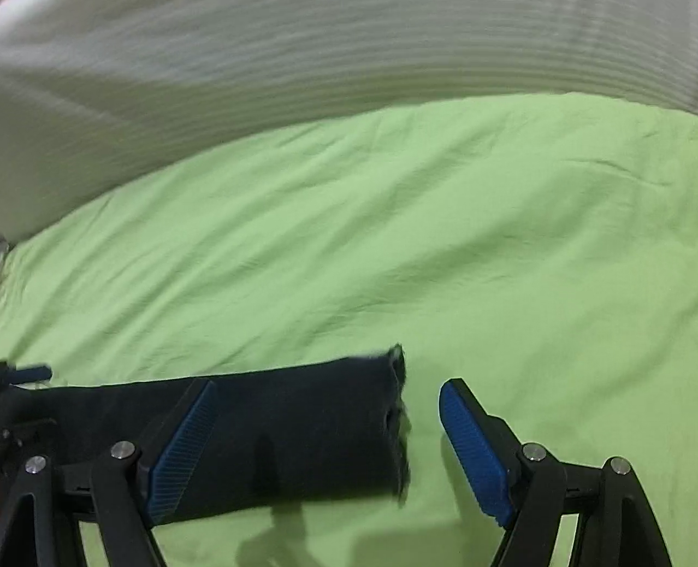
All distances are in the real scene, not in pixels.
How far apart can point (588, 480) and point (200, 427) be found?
0.385 feet

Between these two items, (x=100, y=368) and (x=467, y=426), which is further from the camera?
(x=100, y=368)

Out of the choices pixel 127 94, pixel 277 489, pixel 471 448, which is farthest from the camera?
pixel 127 94

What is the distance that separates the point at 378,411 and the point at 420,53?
27.3 centimetres

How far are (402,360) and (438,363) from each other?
0.055 feet

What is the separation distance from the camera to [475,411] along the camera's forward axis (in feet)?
0.310

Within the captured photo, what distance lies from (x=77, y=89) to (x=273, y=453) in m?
0.397

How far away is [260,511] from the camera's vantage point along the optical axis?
0.132 meters

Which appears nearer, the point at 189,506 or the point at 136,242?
the point at 189,506

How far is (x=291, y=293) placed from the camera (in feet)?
0.603

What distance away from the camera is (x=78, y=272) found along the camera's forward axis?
0.285 metres

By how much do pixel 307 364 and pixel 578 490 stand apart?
132 millimetres

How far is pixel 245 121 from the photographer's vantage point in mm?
290

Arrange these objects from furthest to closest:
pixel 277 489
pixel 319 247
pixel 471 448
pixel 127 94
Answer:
pixel 127 94
pixel 319 247
pixel 277 489
pixel 471 448

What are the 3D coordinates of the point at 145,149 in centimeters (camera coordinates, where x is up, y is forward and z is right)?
(15.3, 30.4, -22.6)

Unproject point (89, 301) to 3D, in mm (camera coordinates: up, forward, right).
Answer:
(-16, 256, -253)

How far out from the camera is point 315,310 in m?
0.174

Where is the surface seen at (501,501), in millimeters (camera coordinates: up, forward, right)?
(-53, 63, 38)

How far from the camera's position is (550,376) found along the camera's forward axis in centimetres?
12.4

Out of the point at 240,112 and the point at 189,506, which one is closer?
the point at 189,506

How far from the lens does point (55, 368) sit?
0.235m

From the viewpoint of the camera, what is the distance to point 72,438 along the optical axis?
158mm

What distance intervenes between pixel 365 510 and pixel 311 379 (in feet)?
0.224
